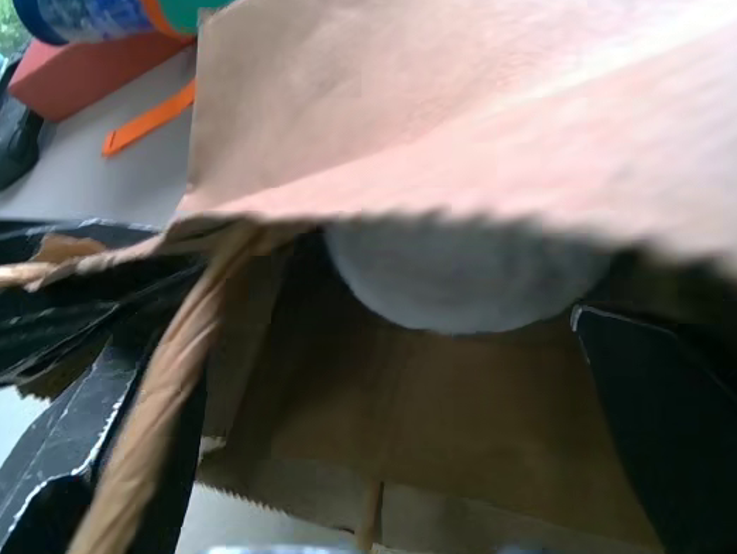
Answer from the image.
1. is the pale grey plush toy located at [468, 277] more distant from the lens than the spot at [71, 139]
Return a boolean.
false
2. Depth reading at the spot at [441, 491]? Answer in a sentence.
Measured from the camera, the spot at [441, 491] is 4.9 inches away.
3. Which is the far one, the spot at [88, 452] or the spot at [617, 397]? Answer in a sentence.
Of the spot at [88, 452] and the spot at [617, 397], the camera is farther from the spot at [617, 397].
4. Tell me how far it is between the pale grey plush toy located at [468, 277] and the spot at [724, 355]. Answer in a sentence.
The distance separating the pale grey plush toy located at [468, 277] and the spot at [724, 355] is roughly 1.7 inches.
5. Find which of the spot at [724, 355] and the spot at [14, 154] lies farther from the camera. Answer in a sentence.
For the spot at [724, 355] versus the spot at [14, 154], the deeper object is the spot at [14, 154].
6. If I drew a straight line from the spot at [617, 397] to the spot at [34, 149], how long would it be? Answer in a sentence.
The actual distance between the spot at [617, 397] and the spot at [34, 149] is close to 22.6 inches.
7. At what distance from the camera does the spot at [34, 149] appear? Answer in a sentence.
The estimated depth of the spot at [34, 149] from the camera is 20.4 inches.
